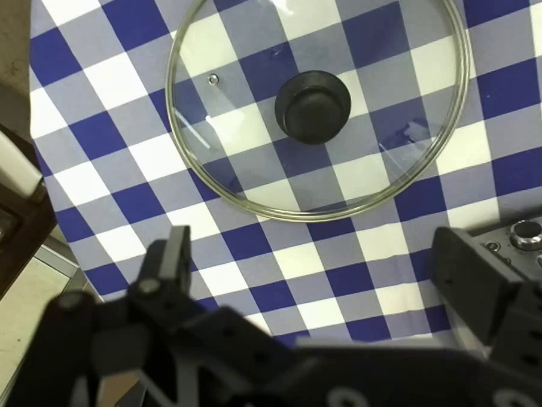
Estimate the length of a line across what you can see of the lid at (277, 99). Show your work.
Actual span ≈ 25.1 cm
Opposite edges: (166, 99), (464, 99)
Apparent span = 464 - 166 = 298 px
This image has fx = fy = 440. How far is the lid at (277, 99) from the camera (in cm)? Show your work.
Distance = focal length · actual span / apparent span = 440 · 25.1 / 298 = 37.1 cm
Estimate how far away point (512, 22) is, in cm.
33.5
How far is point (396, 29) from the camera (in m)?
0.35
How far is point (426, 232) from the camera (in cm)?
43.7
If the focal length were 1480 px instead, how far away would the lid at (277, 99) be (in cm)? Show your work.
Distance = focal length · actual span / apparent span = 1480 · 25.1 / 298 = 124.7 cm
